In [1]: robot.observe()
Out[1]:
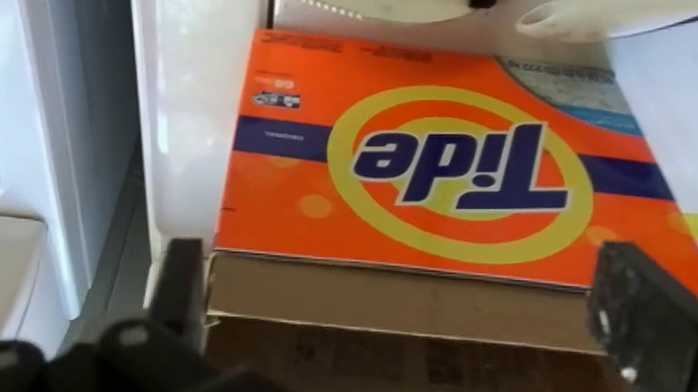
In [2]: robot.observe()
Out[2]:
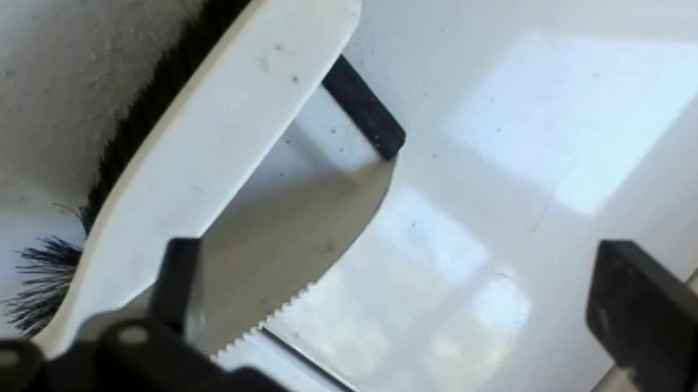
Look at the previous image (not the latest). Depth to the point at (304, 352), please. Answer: 402 mm
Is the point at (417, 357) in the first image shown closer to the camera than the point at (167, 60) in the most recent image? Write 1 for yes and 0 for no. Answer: 0
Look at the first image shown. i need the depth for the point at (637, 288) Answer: 148 mm
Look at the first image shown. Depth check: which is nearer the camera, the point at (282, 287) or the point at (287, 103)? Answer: the point at (282, 287)
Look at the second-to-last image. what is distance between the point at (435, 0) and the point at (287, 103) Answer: 100 mm
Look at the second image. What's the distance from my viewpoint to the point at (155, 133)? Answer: 250 mm
